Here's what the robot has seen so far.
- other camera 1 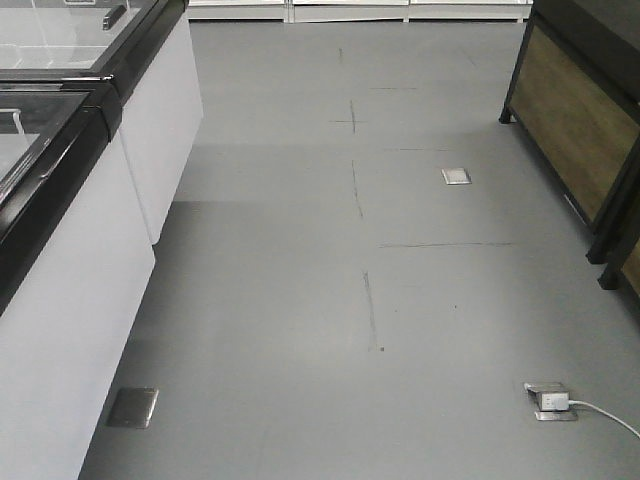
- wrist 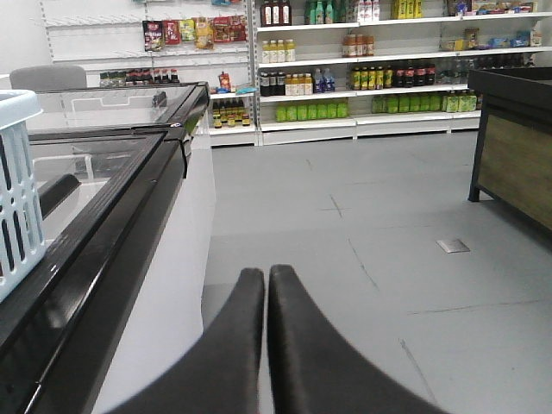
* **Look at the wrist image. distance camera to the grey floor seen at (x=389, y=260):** 197 cm
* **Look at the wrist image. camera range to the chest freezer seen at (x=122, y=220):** 49 cm
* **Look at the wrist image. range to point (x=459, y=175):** 298 cm
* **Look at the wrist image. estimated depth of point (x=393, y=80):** 409 cm
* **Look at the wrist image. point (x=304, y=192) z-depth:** 283 cm
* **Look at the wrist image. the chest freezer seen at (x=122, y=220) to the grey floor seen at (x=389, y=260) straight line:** 169 cm
